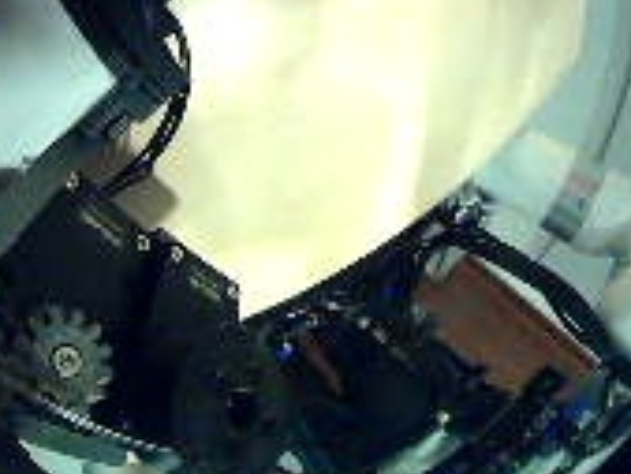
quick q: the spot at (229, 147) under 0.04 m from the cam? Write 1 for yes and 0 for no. 0
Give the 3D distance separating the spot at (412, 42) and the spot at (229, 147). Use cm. About 9.3 cm
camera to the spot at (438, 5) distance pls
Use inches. About 3.9 in
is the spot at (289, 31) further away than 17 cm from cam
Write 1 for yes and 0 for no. 0
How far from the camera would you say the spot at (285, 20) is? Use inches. About 2.7 in
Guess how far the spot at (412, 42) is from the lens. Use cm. About 10.5 cm
